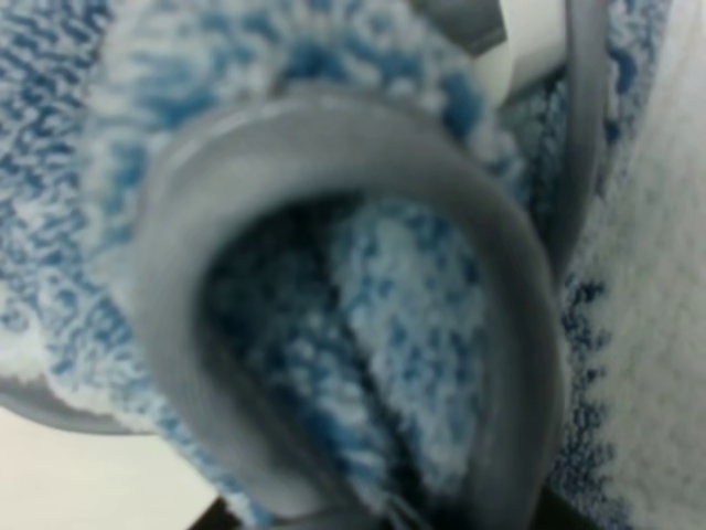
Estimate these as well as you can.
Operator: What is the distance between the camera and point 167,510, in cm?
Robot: 19.0 cm.
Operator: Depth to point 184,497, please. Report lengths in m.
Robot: 0.190 m.
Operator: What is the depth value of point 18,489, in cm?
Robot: 18.2 cm.
